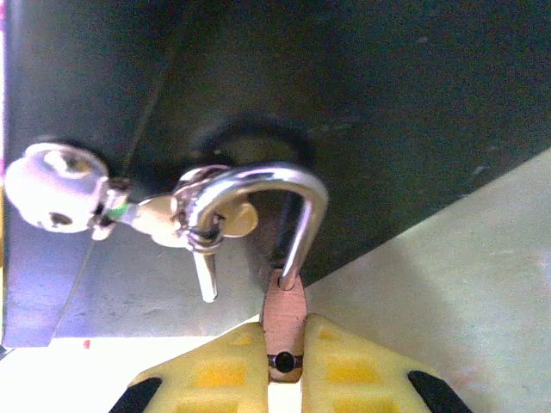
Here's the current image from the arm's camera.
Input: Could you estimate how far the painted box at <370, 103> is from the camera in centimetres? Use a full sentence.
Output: The photo places the painted box at <370, 103> at a depth of 5.5 centimetres.
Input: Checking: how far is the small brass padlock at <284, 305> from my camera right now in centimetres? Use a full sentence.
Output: The z-distance from the camera to the small brass padlock at <284, 305> is 9.3 centimetres.
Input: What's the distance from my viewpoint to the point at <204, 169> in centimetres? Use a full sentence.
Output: Relative to the camera, the point at <204, 169> sits at a depth of 6.3 centimetres.
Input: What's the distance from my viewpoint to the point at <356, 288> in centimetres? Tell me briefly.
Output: The point at <356, 288> is at a depth of 10.1 centimetres.
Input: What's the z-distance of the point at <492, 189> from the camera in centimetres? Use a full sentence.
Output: From the viewpoint of this photo, the point at <492, 189> is 7.5 centimetres away.
